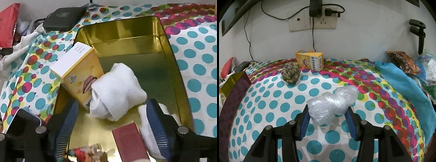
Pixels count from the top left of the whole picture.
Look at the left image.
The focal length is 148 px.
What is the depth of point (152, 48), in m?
0.273
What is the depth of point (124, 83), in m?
0.173
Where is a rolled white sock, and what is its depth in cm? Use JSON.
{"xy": [119, 92], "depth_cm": 16.3}
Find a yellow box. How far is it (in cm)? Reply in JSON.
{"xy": [81, 73], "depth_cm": 16.6}
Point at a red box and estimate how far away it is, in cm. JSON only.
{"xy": [132, 147], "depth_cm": 13.9}
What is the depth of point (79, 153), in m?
0.128
